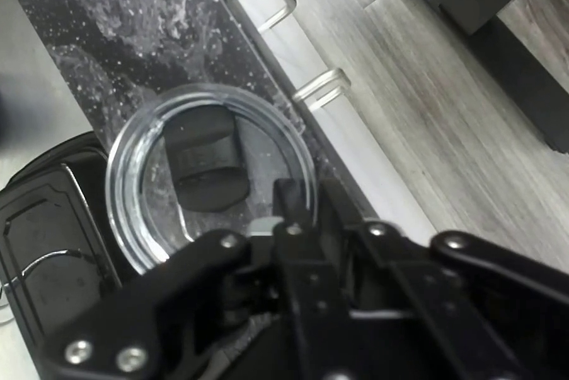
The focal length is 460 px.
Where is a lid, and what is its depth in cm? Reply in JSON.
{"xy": [206, 147], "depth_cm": 19.5}
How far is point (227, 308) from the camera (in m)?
0.122
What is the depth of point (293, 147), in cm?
18.7
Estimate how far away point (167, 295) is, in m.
0.099
